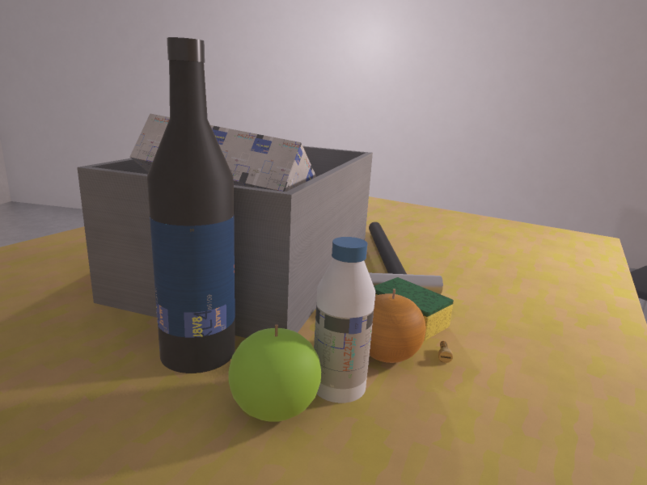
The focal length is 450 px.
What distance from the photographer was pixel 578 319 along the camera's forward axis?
589 millimetres

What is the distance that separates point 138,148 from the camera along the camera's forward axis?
0.535 metres

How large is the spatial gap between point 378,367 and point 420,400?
2.36 inches

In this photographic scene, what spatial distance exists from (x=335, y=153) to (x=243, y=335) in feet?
1.326

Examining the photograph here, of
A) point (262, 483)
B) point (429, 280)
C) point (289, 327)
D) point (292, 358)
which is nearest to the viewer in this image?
point (262, 483)

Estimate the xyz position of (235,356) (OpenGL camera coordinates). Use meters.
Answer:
(-0.072, -0.093, -0.367)

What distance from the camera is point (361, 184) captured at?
725 millimetres

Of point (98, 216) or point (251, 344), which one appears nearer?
point (251, 344)

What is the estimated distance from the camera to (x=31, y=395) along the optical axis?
391 mm

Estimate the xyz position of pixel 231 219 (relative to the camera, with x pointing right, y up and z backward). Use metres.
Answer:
(-0.086, 0.022, -0.417)

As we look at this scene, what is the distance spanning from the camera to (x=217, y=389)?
413mm

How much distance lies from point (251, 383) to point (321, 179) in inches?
10.11

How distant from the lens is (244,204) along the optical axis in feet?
1.480

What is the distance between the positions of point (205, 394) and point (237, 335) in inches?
4.05

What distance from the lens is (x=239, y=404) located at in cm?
36.0

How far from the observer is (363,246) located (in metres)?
0.374

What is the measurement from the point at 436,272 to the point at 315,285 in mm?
251

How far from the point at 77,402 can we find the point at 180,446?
0.112 meters

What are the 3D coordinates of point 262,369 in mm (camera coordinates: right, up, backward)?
(-47, -99, -346)

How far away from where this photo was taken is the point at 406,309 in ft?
1.470

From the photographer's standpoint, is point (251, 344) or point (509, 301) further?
point (509, 301)

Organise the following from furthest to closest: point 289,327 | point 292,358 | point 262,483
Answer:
point 289,327 → point 292,358 → point 262,483

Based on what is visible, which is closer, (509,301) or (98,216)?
(98,216)
